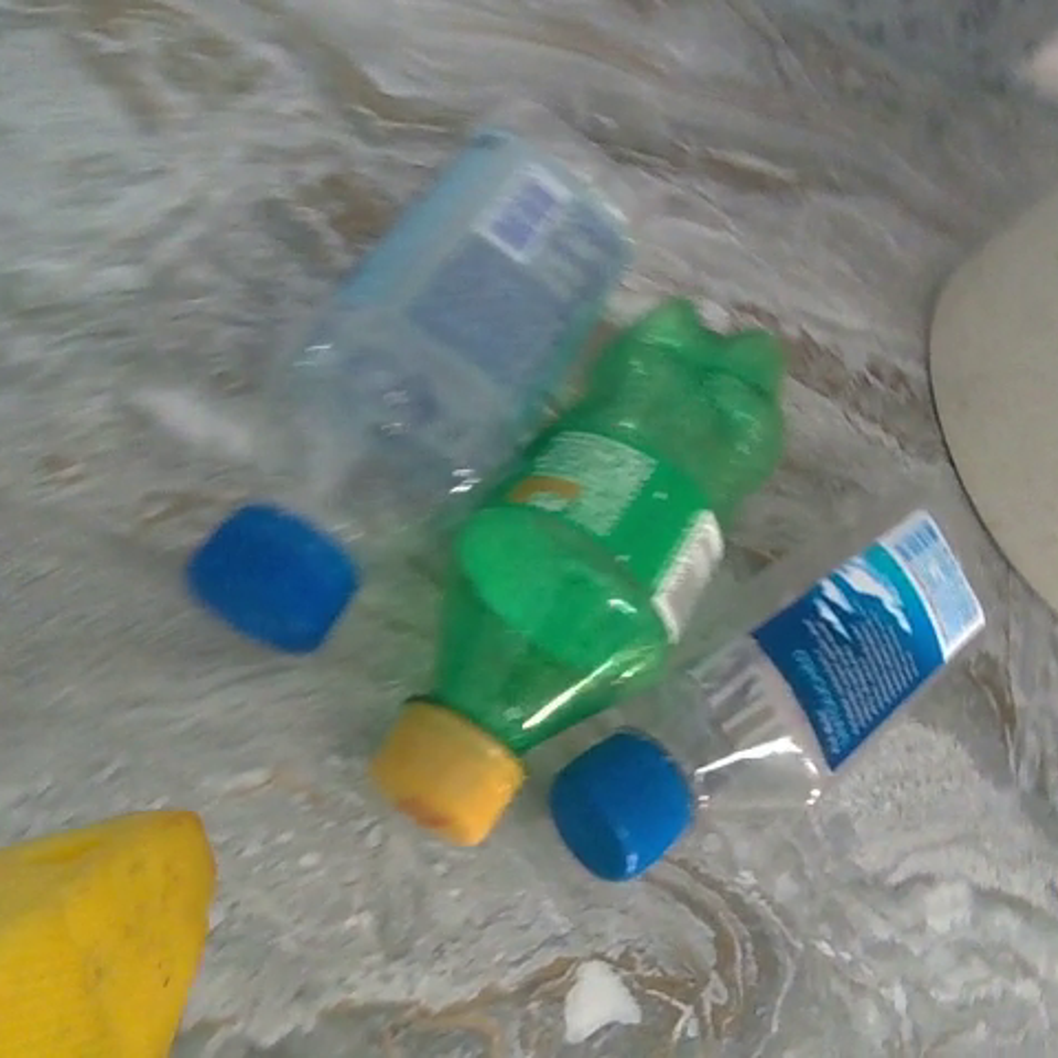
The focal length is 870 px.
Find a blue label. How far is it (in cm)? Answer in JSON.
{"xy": [858, 644], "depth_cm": 22.9}
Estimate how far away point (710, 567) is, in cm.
22.1
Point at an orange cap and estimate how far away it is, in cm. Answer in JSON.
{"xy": [441, 770], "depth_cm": 17.6}
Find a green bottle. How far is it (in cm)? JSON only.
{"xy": [589, 556], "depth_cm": 19.3}
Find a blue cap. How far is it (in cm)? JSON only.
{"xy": [265, 571], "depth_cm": 17.3}
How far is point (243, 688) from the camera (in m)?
0.204
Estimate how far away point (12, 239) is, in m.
0.212
